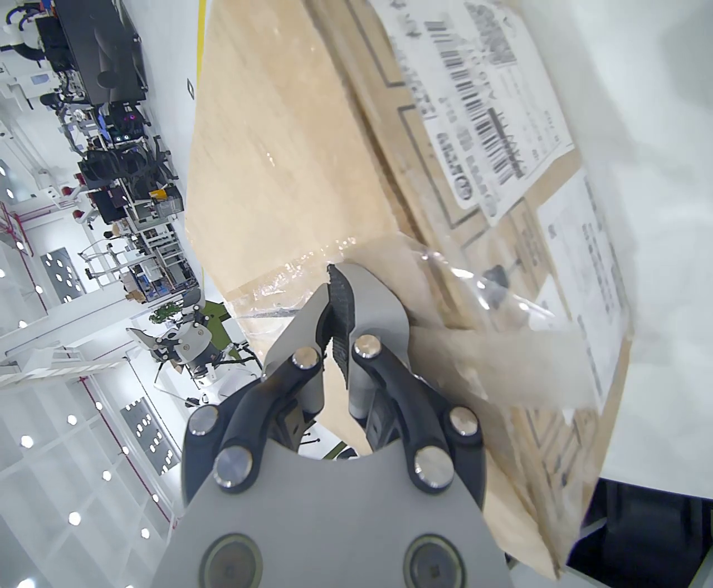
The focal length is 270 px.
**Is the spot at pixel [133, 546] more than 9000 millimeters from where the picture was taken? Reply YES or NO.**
NO.

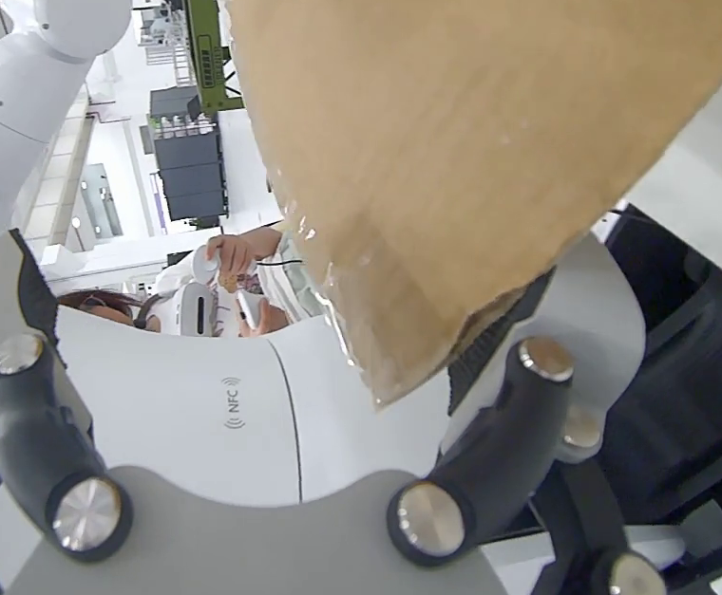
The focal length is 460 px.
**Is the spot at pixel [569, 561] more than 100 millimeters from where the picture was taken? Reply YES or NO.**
NO.

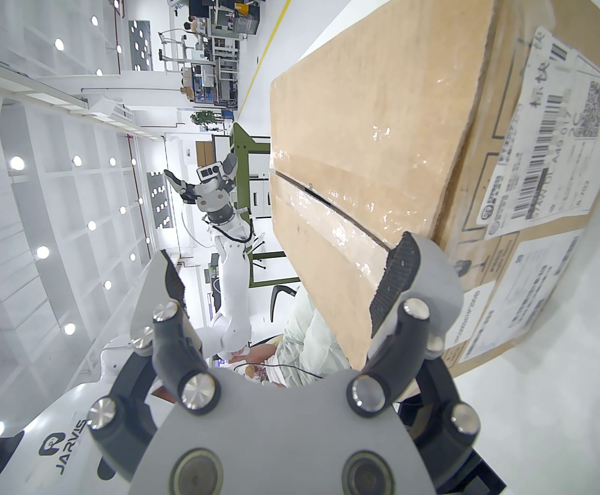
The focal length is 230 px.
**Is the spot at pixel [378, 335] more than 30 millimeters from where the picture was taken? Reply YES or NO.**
YES.

